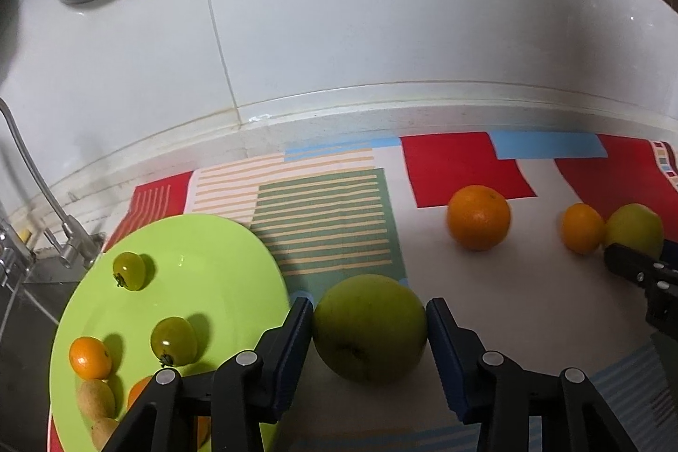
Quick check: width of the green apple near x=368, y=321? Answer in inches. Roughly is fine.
2 inches
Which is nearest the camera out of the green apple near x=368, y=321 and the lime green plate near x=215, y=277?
the green apple
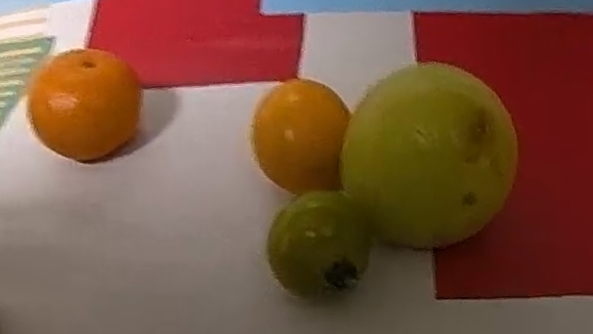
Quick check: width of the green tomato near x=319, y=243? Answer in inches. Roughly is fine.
1 inch
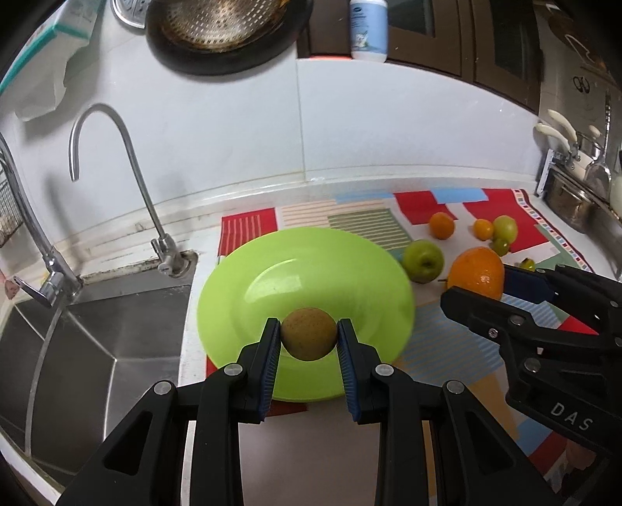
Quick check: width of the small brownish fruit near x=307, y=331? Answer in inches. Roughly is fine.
1 inch
